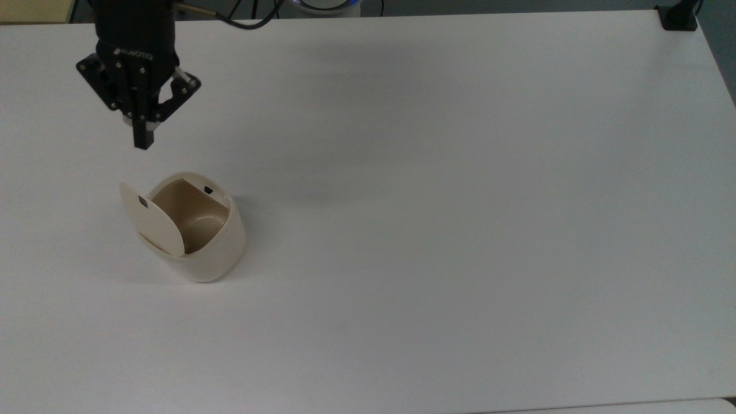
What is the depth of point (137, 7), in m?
0.47
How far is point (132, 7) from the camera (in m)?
0.47
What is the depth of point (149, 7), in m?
0.48
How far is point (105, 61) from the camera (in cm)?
52.9
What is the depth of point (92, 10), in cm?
48.2
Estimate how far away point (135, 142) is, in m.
0.59
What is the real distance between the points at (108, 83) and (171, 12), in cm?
11.5
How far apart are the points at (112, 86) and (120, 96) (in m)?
0.03
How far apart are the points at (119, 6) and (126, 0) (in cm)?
1.2
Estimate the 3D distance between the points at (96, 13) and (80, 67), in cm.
8.2
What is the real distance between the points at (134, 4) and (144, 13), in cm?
1.0
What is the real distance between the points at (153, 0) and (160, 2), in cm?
1.9
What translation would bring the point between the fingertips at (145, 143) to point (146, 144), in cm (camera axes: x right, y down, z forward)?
0.6, 0.2, -1.2
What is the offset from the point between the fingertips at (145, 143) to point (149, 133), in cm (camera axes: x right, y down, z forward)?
1.2, -0.9, -1.7
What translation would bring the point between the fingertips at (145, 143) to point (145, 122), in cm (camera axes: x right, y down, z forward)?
1.2, -2.0, -2.7
